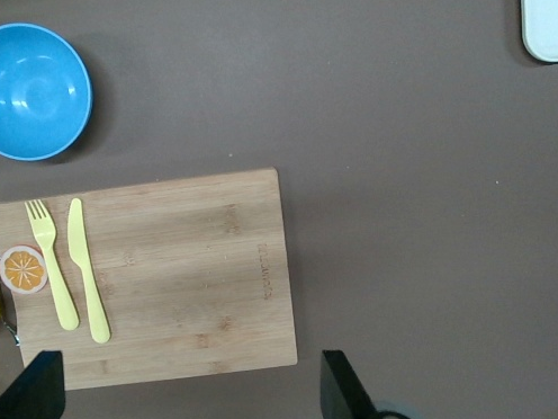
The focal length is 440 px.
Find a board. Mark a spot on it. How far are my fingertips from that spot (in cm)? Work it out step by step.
Where the fingertips would meet: at (193, 360), depth ≈ 16.4 cm
Board: at (173, 282), depth ≈ 50.8 cm
Forward = object depth - fingertip depth = 50.8 - 16.4 = 34.4 cm
Right of the fingertips ≈ -4.4 cm
Down from the fingertips ≈ 3.9 cm
Total distance = √(forward² + right² + down²) = √(34.4² + (-4.4)² + 3.9²) = 34.9 cm
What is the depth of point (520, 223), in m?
0.505
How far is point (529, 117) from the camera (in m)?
0.487
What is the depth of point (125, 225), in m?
0.498
